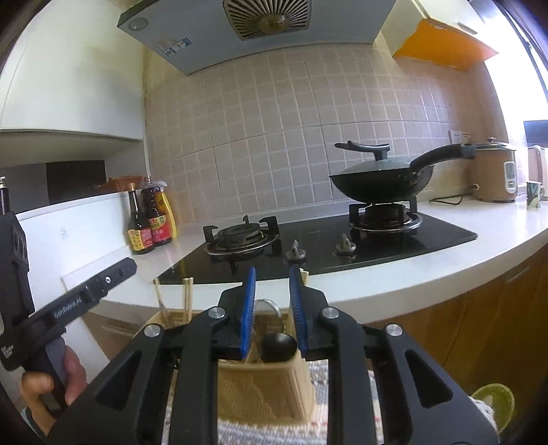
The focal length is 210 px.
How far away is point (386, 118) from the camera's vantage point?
0.706 metres

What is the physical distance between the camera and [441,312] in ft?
0.855

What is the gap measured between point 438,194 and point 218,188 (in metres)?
0.991

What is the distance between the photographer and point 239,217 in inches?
34.26

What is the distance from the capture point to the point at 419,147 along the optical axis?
2.324ft

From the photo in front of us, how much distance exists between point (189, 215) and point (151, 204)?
19.5 cm

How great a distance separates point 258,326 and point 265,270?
187 mm

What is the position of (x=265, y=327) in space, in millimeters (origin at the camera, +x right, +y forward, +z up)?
(-7, 198, -107)

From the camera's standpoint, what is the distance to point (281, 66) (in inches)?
27.93

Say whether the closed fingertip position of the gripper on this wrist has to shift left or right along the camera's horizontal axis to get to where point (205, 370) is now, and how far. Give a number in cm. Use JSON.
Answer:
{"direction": "left", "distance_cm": 1.9}

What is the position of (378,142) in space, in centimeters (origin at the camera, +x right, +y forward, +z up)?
(43.2, 73.6, 32.5)

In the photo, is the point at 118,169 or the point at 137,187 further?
the point at 118,169

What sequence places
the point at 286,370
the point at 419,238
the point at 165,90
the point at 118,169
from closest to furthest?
the point at 286,370 → the point at 419,238 → the point at 165,90 → the point at 118,169

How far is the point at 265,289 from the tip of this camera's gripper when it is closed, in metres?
0.206

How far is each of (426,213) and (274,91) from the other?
72.7cm

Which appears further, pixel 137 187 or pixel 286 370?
pixel 137 187

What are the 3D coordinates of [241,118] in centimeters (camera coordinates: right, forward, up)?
(-12.6, 78.2, 42.6)

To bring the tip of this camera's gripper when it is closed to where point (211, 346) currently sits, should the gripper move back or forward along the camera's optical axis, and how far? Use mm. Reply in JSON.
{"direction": "back", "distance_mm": 73}

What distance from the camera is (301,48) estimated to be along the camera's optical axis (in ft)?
2.212

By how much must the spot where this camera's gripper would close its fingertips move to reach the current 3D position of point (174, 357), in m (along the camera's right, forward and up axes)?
(-0.035, -0.073, -0.010)

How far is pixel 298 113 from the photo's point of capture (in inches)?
29.63

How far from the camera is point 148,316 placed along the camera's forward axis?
0.307 metres

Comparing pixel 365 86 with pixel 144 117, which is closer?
pixel 365 86

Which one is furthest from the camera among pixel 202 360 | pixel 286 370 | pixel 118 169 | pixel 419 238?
pixel 118 169

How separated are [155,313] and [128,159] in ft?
2.935

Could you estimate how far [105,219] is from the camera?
593mm

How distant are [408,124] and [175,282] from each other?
3.286 feet
